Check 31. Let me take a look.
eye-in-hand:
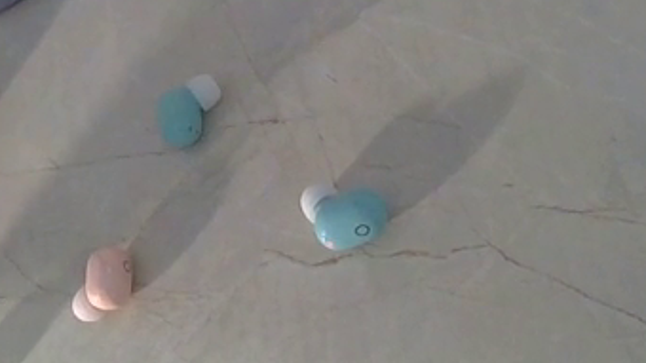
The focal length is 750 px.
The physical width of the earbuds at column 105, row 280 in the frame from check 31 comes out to 1.6 cm.
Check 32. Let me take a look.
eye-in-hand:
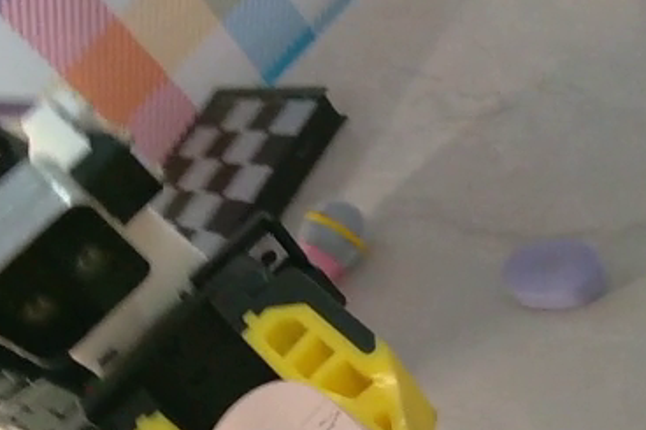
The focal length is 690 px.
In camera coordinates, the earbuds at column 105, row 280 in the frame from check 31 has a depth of 24.9 cm.
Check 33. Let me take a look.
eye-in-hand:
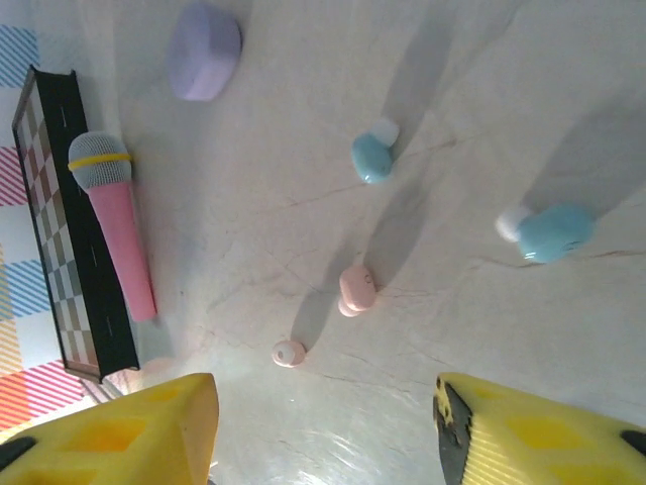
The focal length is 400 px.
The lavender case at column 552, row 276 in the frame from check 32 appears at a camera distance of 42.3 cm.
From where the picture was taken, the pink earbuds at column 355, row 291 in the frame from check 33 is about 18.4 cm away.
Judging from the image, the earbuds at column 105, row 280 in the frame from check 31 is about 2.3 cm long.
